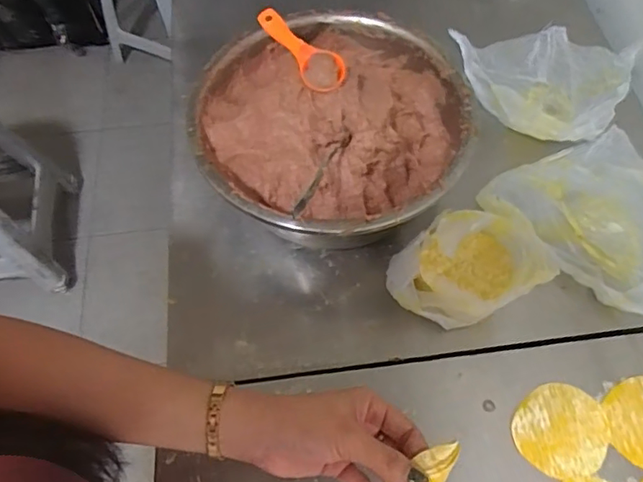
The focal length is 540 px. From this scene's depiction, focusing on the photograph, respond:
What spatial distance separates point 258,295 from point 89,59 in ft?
5.066

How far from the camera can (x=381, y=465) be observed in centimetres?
34.2

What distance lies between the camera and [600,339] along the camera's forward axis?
538 millimetres

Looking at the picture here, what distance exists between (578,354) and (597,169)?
0.228 m

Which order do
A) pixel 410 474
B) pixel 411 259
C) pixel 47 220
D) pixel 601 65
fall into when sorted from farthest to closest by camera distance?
pixel 47 220 > pixel 601 65 > pixel 411 259 > pixel 410 474

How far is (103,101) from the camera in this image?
1.687 m

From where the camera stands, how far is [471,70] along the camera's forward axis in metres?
0.679

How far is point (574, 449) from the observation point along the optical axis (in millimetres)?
489

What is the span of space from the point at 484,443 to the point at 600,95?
17.32 inches

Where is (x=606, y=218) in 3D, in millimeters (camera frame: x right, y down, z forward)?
(320, -25, 598)

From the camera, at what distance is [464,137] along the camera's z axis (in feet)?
1.730

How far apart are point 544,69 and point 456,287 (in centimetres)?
36.8

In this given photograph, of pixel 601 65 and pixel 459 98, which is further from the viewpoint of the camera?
pixel 601 65

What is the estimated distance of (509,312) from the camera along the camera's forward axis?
0.551m

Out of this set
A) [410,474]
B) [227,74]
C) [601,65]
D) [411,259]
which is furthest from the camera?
[601,65]

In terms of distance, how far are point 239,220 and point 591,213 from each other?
1.319ft

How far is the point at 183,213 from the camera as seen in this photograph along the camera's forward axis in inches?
24.57

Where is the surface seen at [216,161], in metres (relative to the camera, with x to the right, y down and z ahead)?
(-0.104, -0.078, 0.529)

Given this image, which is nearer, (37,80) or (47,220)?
(47,220)

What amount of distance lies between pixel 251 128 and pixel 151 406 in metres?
0.294

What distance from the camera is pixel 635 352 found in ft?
1.730

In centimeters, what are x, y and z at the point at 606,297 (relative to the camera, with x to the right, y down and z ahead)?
(28.8, 5.6, 53.9)
